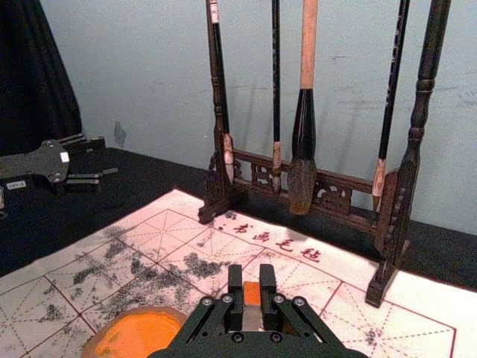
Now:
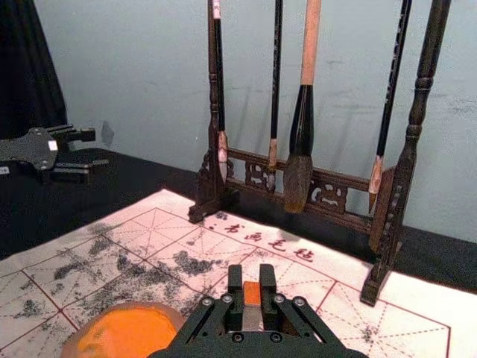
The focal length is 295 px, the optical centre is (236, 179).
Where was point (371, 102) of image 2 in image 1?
[377, 97]
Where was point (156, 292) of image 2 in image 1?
[167, 295]
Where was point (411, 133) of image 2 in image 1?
[413, 136]
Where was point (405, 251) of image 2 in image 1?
[412, 250]
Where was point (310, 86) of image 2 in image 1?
[310, 90]
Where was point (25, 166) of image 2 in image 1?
[40, 179]
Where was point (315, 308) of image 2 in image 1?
[319, 310]
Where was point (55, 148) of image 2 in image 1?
[67, 160]
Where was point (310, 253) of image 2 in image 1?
[317, 253]
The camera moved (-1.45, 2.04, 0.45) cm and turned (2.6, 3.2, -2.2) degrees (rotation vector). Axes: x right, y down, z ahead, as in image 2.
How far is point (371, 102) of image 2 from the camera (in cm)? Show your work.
In image 1: (377, 97)
Lens distortion: small
With the camera's turn undone = (377, 97) rotated by (-2.6, -3.2, 2.2) degrees = (359, 118)
Shift in y = 118 − 102 = 16 px
Pixels from centre = 118 − 179 = -61 px
Depth = (focal length × move down − pixels from centre × move ahead) ÷ shift = (295 × 2.04 − (-61) × 0.45) ÷ 16 = (601.8 − (-27.45)) ÷ 16 = 629.25 ÷ 16 = 39.3 cm
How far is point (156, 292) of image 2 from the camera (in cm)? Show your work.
In image 1: (167, 295)
Lens distortion: small
With the camera's turn undone = (167, 295) rotated by (-2.6, -3.2, 2.2) degrees = (143, 310)
Shift in y = 310 − 292 = 18 px
Pixels from centre = 310 − 179 = 131 px
Depth = (focal length × move down − pixels from centre × move ahead) ÷ shift = (295 × 2.04 − 131 × 0.45) ÷ 18 = (601.8 − 58.95) ÷ 18 = 542.85 ÷ 18 = 30.2 cm
